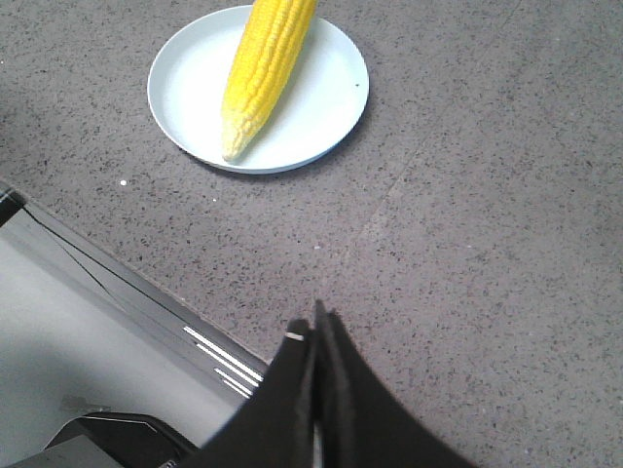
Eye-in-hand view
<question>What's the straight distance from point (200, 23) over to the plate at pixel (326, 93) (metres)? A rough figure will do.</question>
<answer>0.13 metres</answer>
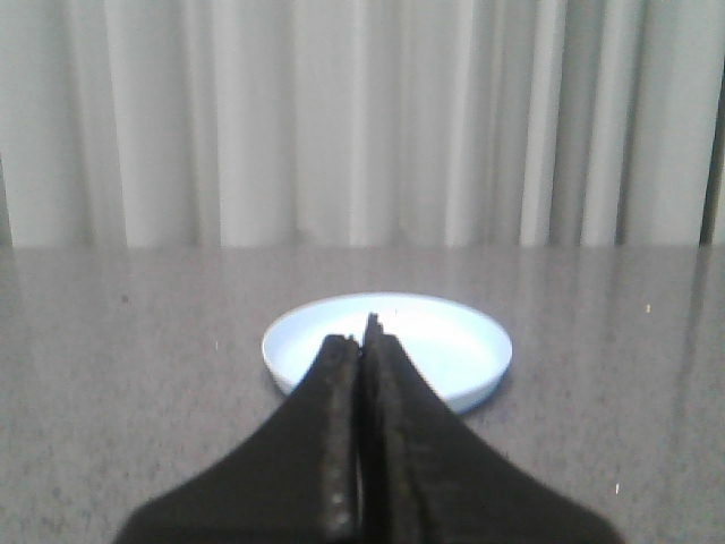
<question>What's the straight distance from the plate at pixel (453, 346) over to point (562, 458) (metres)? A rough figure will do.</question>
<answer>0.15 metres</answer>
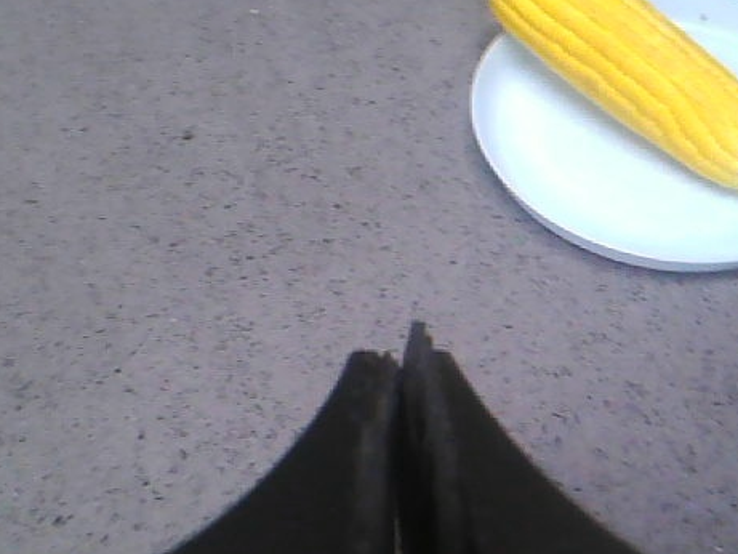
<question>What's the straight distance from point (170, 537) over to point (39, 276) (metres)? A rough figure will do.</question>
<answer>0.14 metres</answer>
